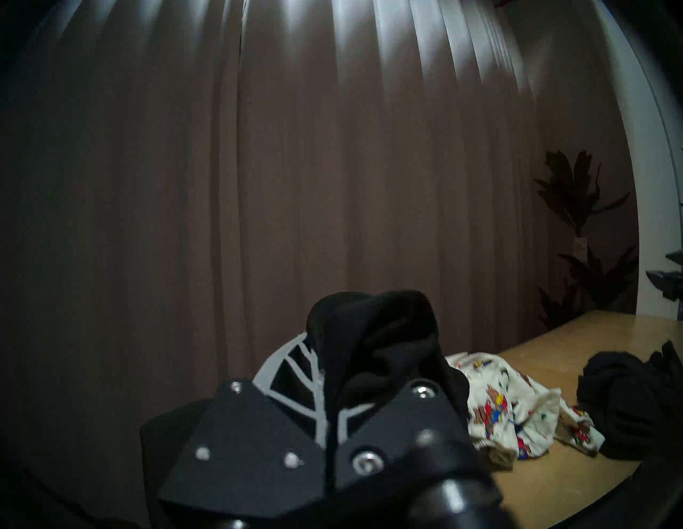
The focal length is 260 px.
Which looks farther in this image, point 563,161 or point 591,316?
point 563,161

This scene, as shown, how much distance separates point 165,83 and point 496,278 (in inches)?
66.08

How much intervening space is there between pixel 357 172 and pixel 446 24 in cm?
116.0

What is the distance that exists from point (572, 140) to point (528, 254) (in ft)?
2.731

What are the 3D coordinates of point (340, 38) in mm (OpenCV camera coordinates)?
(19, -1010, 1034)

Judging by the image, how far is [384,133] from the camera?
108.4cm

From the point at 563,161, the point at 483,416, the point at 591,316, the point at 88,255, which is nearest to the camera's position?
the point at 483,416

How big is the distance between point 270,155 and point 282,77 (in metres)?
0.325

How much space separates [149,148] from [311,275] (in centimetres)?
69.1

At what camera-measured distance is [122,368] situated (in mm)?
715

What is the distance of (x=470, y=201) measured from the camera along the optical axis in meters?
1.235

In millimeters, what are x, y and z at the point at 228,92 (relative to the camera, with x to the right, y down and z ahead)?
(-367, -580, 811)

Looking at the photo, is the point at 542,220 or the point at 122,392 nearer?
the point at 122,392

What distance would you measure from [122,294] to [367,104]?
45.89 inches

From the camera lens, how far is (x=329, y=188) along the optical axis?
38.50 inches

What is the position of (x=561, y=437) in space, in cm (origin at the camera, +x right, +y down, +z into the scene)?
(31.2, 24.2, 27.9)

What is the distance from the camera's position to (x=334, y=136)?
3.232ft

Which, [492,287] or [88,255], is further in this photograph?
[492,287]

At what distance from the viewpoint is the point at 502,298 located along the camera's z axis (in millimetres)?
1324

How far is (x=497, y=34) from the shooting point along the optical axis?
1.345 meters

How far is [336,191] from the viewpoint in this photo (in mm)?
983

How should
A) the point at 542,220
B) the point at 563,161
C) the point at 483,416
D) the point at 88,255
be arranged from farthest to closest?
the point at 542,220 → the point at 563,161 → the point at 88,255 → the point at 483,416

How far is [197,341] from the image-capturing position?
0.796 m
